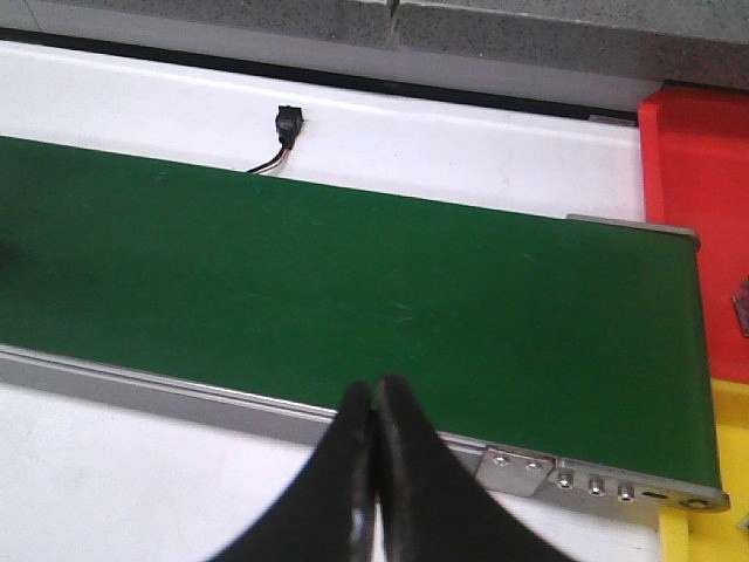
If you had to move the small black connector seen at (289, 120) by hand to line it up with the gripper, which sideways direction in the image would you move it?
Right.
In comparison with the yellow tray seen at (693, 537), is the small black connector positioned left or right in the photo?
Left.
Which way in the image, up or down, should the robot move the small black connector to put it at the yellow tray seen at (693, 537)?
Down.
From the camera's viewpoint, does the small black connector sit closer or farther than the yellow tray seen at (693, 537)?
Farther.
